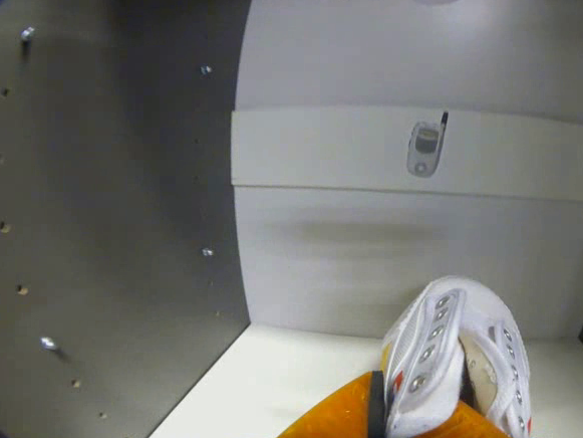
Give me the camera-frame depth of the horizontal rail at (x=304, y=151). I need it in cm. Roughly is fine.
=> approx. 25 centimeters
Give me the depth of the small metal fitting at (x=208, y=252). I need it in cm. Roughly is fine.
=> approx. 26 centimeters
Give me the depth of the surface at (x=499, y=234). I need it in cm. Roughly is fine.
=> approx. 20 centimeters
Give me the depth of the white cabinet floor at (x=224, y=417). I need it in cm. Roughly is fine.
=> approx. 18 centimeters
